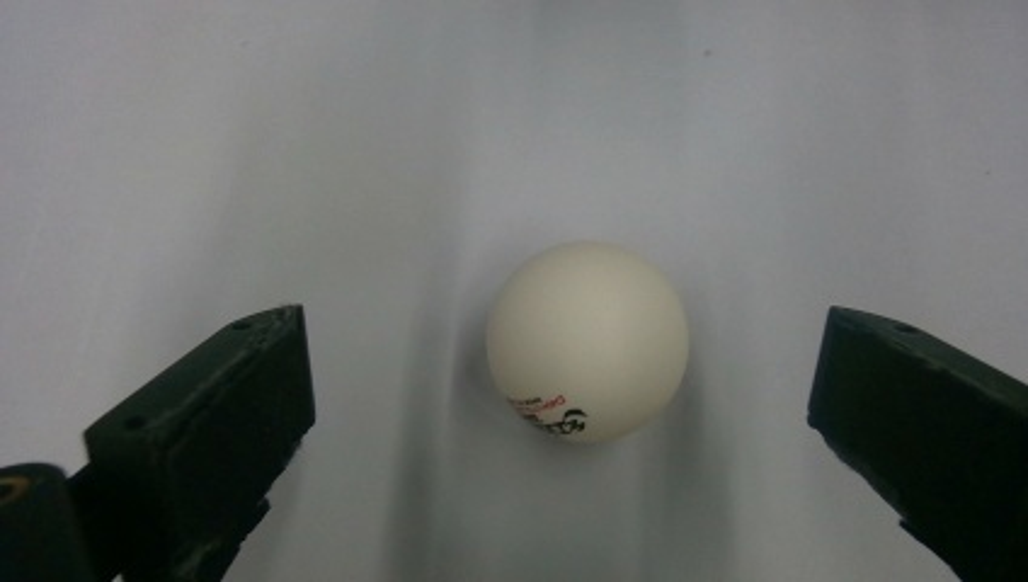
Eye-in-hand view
[INFO] the ball width, estimated: 0.037 m
[INFO] estimated depth of the ball: 0.091 m
[INFO] camera range to the tabletop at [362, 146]: 0.148 m
